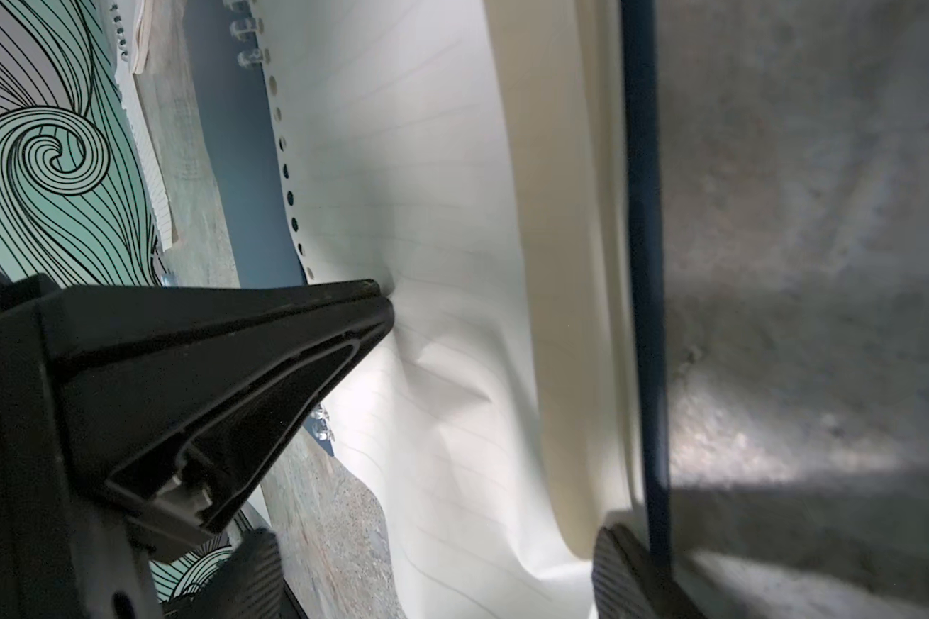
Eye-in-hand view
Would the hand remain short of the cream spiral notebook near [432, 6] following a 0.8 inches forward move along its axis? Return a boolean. True
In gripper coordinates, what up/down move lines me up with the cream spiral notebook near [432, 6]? Up by 3.6 inches
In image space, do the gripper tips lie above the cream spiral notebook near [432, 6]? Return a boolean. False
